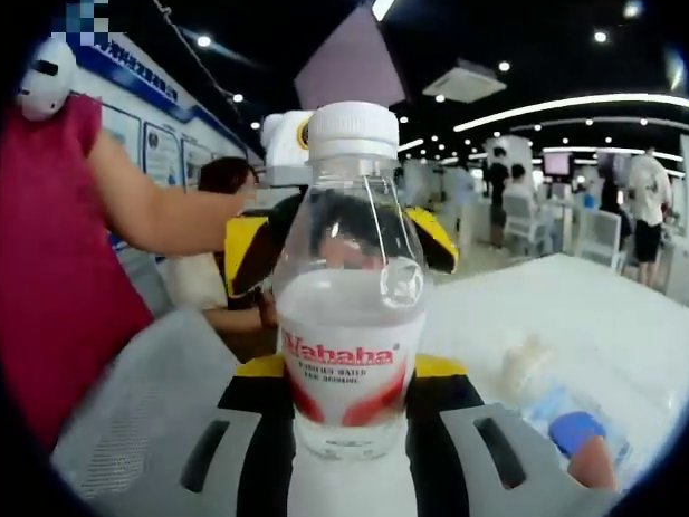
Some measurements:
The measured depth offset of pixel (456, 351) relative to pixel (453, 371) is 300 mm.
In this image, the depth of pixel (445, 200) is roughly 4469 mm.
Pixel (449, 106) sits 3451 mm from the camera.
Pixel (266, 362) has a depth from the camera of 95 mm.
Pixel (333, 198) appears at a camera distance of 72 mm.
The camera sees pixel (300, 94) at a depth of 842 mm.
